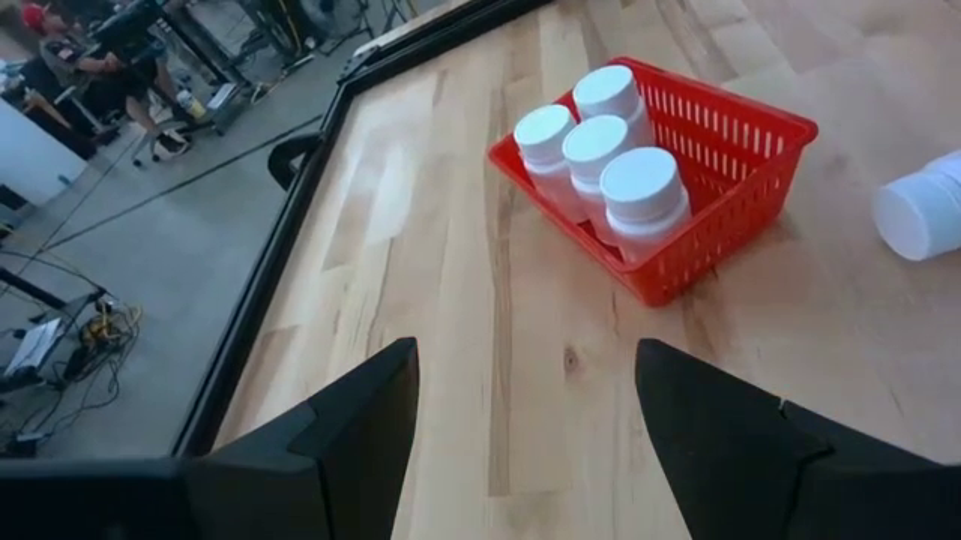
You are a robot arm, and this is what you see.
Is the red basket located at x=736, y=141 to the left of the fingers? Return a boolean.
Answer:
false
Which way should someone move the bottle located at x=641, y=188 so it appears centred left-to-right in the photo, with the camera unchanged?
Answer:
left
would the gripper's fingertips end up short of the bottle after going 20 centimeters forward? Return a boolean.
Answer:
false
moving the gripper 7 centimeters forward: do the fingertips end up short of the red basket located at x=736, y=141? Return a boolean.
Answer:
true
